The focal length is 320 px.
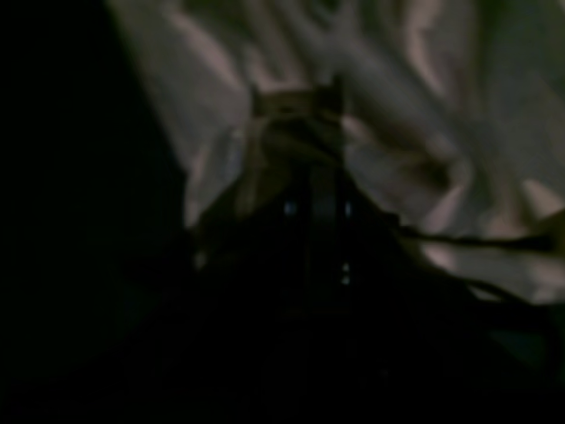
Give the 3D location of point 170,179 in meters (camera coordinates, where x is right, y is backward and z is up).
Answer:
(-0.051, -0.155, 0.015)

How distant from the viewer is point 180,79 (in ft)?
0.481

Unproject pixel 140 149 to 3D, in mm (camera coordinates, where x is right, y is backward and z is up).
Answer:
(-67, -161, 30)

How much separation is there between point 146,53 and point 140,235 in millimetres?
84

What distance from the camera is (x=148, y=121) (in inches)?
6.17

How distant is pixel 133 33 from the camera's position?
0.507 feet

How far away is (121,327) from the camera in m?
0.178

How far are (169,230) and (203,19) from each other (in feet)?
0.305

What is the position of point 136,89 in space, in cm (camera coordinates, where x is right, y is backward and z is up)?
(-6.7, -15.7, 5.7)

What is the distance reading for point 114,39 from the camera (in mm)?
160

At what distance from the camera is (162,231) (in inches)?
6.31

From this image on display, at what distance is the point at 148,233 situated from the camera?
0.537 feet

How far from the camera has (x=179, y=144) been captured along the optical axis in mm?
151

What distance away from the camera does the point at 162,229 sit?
16.0 centimetres
